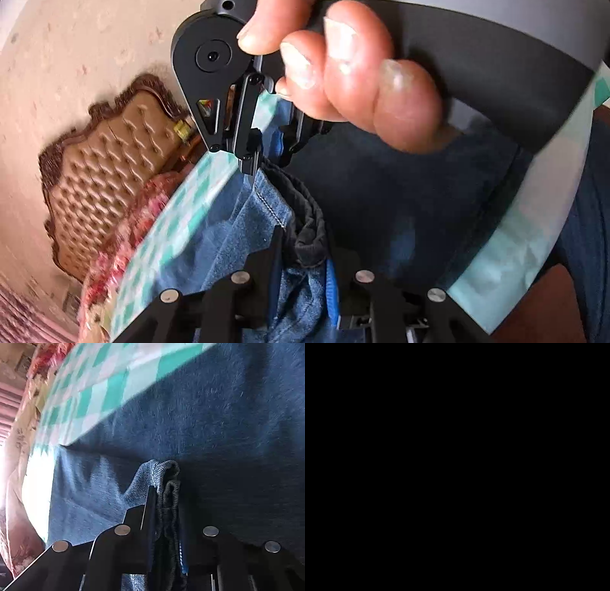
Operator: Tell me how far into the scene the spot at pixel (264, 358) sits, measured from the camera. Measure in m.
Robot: 0.099 metres
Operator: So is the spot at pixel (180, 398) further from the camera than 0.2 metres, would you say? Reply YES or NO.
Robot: NO
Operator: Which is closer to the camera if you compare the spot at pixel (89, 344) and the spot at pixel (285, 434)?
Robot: The spot at pixel (285, 434)
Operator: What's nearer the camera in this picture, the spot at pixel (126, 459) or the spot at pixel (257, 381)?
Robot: The spot at pixel (257, 381)
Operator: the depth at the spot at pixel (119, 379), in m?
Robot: 0.260 metres
